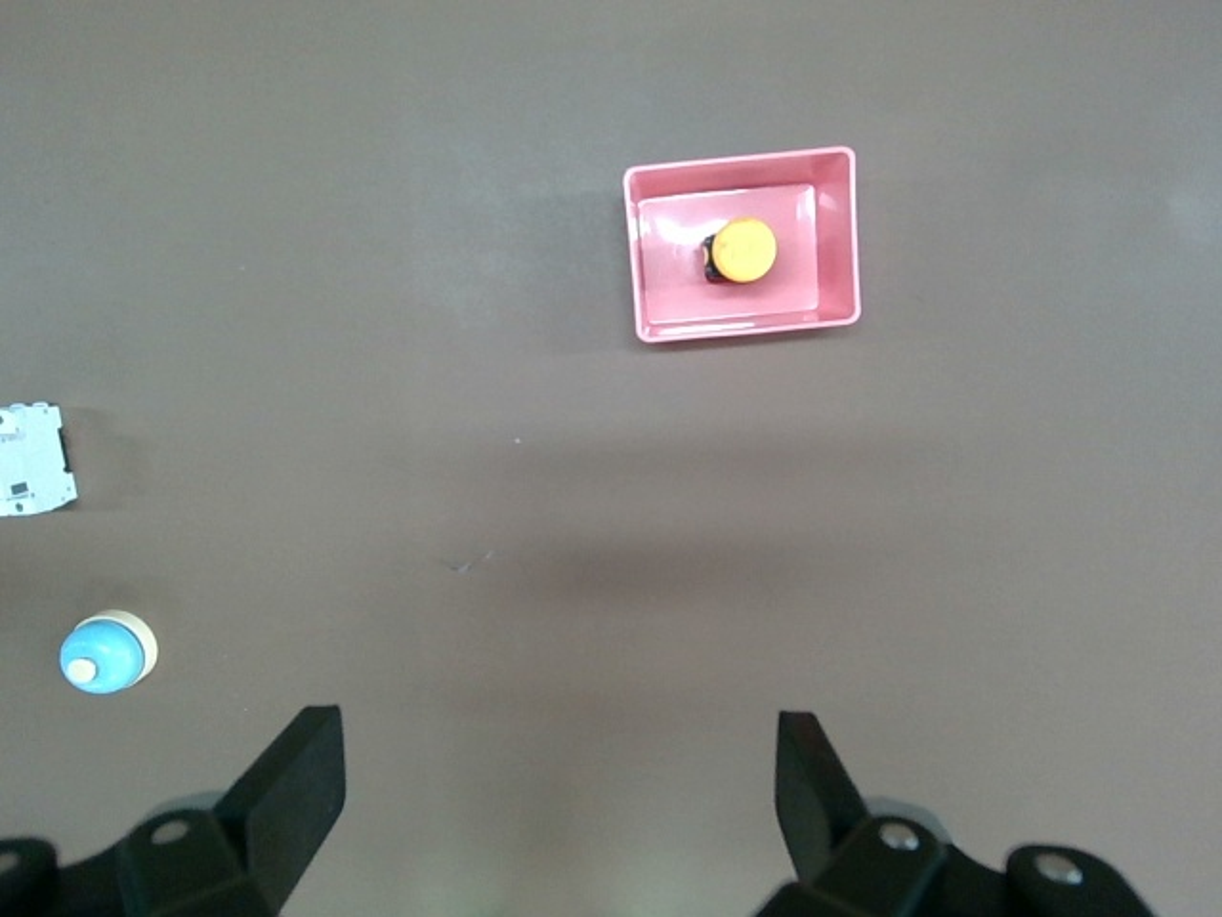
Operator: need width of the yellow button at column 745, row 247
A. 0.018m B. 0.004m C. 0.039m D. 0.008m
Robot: C
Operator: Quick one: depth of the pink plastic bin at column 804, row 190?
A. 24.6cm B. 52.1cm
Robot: B
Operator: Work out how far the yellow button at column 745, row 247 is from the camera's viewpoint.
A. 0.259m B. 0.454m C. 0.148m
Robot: B
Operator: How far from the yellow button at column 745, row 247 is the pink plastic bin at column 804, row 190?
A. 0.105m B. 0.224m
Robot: A
